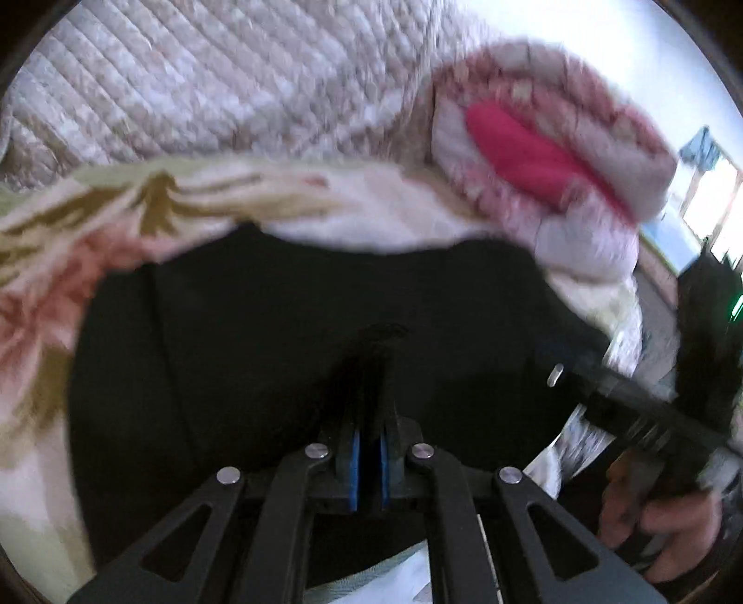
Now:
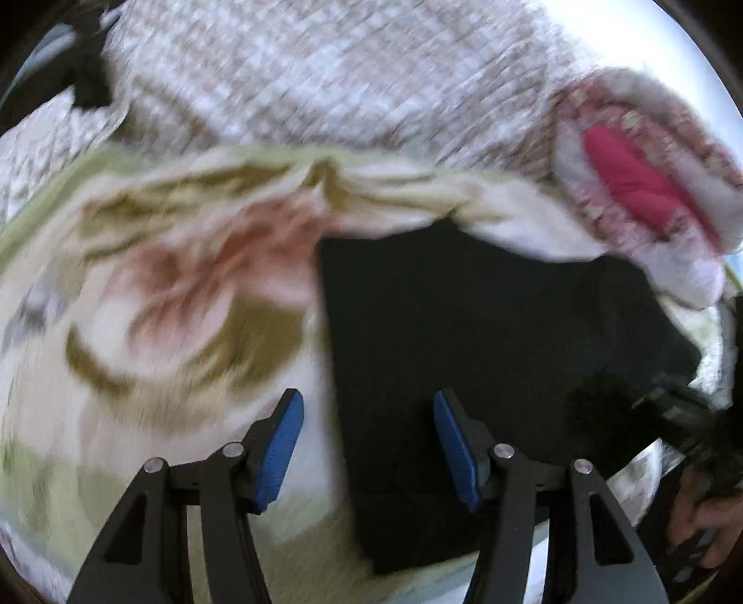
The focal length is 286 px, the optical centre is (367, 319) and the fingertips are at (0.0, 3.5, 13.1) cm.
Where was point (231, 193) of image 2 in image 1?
[70, 226]
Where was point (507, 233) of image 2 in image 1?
[336, 225]
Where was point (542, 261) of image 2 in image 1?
[376, 253]
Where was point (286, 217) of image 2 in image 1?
[99, 247]
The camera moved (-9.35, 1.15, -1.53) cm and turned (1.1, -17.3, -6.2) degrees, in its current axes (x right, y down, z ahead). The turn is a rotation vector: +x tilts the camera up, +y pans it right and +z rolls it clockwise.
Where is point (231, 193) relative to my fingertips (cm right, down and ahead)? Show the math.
In image 1: (70, 226)
Lens distortion: too large to triangulate
Depth by eye ≈ 26.4 cm
Right of the camera ≈ -14.8 cm
Down from the camera ≈ -13.7 cm
Offset = (right, down, depth) - fingertips = (-14.8, -13.7, 26.4) - (0.0, 3.5, 13.1) = (-14.8, -17.2, 13.3) cm
Between the fingers? no
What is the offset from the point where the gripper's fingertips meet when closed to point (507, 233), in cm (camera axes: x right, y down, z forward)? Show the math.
In image 1: (336, 225)
Lens distortion: too large to triangulate
Depth by eye ≈ 27.6 cm
Right of the camera ≈ 15.3 cm
Down from the camera ≈ -9.5 cm
Offset = (right, down, depth) - fingertips = (15.3, -9.5, 27.6) - (0.0, 3.5, 13.1) = (15.3, -13.0, 14.5) cm
Between the fingers? no
